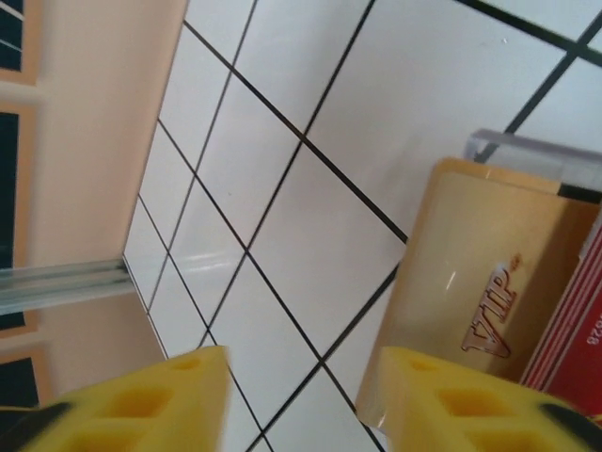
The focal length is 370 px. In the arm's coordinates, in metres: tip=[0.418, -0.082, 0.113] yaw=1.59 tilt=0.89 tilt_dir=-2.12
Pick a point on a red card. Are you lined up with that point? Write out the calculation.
Red card: pixel (574, 330)
Going straight down, the gripper lands at: (378, 336)
Offset right in the picture ≈ 0.048 m
Offset up in the picture ≈ 0.009 m
Picture right, in the arm's axes = (cos(yaw), sin(yaw)) = (cos(1.59), sin(1.59)) = (-0.019, 1.000)
Picture up, in the arm's axes = (-sin(yaw), cos(yaw)) = (-1.000, -0.019)
Move = offset right * picture right + offset up * picture up = 0.048 * (-0.019, 1.000) + 0.009 * (-1.000, -0.019) = (-0.010, 0.048) m
Goal = tip + move = (0.418, -0.082) + (-0.010, 0.048) = (0.408, -0.034) m
Length of the move = sqrt((-0.010)^2 + 0.048^2) = 0.049 m
Lined up (within 0.02 m)? 0.049 >= 0.02, so no
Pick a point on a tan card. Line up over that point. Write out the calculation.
Tan card: pixel (470, 292)
Going straight down, the gripper lands at: (378, 336)
Offset right in the picture ≈ 0.024 m
Offset up in the picture ≈ 0.016 m
Picture right, in the arm's axes = (cos(yaw), sin(yaw)) = (cos(1.59), sin(1.59)) = (-0.019, 1.000)
Picture up, in the arm's axes = (-sin(yaw), cos(yaw)) = (-1.000, -0.019)
Move = offset right * picture right + offset up * picture up = 0.024 * (-0.019, 1.000) + 0.016 * (-1.000, -0.019) = (-0.016, 0.024) m
Goal = tip + move = (0.418, -0.082) + (-0.016, 0.024) = (0.402, -0.058) m
Length of the move = sqrt((-0.016)^2 + 0.024^2) = 0.029 m
Lined up before the move (within 0.02 m)? 0.029 >= 0.02, so no
